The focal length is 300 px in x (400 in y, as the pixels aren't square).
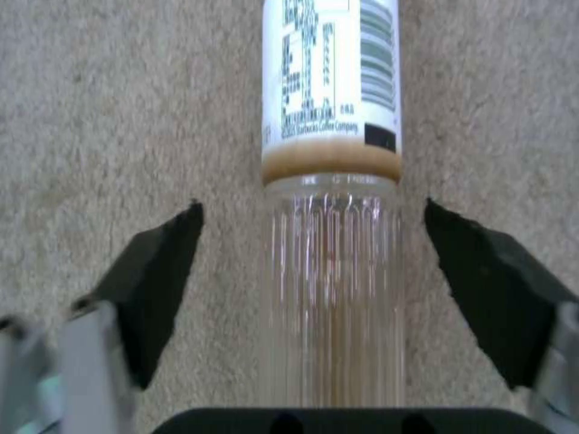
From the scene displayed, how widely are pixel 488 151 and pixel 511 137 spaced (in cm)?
1.0

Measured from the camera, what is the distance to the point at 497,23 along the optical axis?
5.00 inches

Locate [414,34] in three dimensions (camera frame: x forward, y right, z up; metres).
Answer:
(0.131, 0.055, 0.062)

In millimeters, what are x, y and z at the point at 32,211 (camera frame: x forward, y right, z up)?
(150, -132, 3)

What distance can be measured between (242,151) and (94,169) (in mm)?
77

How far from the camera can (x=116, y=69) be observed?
147 mm

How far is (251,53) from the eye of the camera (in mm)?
140

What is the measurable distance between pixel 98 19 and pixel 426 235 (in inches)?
7.06

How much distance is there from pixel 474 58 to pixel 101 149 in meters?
0.179

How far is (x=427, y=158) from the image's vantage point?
0.128 meters

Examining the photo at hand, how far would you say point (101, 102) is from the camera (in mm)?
148

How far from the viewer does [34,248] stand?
149mm

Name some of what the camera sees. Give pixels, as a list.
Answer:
- clear ribbed bottle (332,252)

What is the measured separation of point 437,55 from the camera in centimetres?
12.9

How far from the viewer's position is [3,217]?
15.1 centimetres
